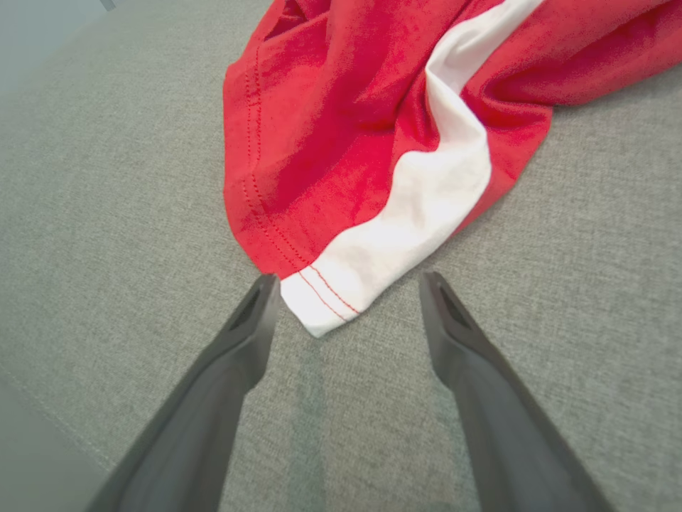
Please tell me the depth of the spot at pixel [256, 188] as seen from the camera.
Options: 8.1 inches | 5.7 inches | 11.6 inches | 4.0 inches
5.7 inches
camera distance: the spot at pixel [133, 215] less than the spot at pixel [278, 119]?
Options: No | Yes
No
Distance of the spot at pixel [538, 180] from the lens?
Options: 1.7 inches | 5.3 inches | 1.0 inches | 3.0 inches
5.3 inches
I'm wondering how far the spot at pixel [538, 180] is from the spot at pixel [278, 119].
Options: 2.8 inches | 1.2 inches | 1.8 inches | 4.3 inches
4.3 inches
How far off is the spot at pixel [631, 176] from whoever took this picture?
Options: 10.8 inches | 4.9 inches | 1.0 inches | 2.3 inches
4.9 inches
What depth does the camera see the spot at pixel [376, 62] at?
Options: 2.6 inches | 5.6 inches
5.6 inches
How far away from the viewer does the spot at pixel [542, 193] sit?
Options: 5.2 inches | 3.4 inches
5.2 inches
